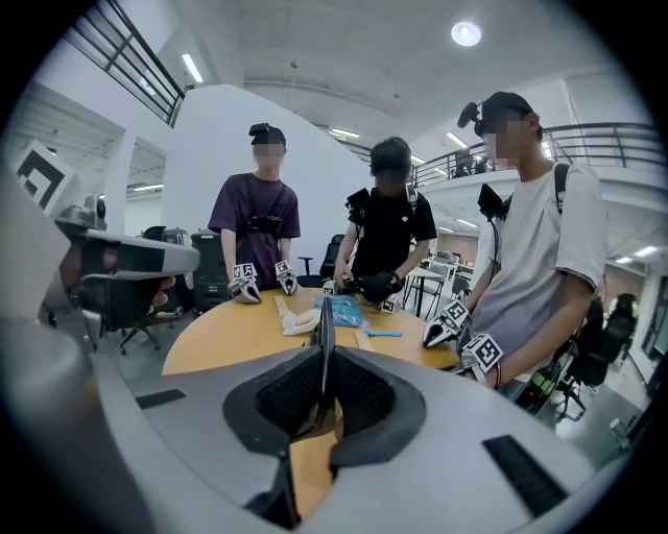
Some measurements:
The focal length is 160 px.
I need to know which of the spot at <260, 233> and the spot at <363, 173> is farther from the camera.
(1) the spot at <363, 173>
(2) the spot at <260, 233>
(1) the spot at <363, 173>

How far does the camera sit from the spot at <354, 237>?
3 feet.

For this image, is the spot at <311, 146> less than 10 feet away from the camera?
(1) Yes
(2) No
(1) Yes

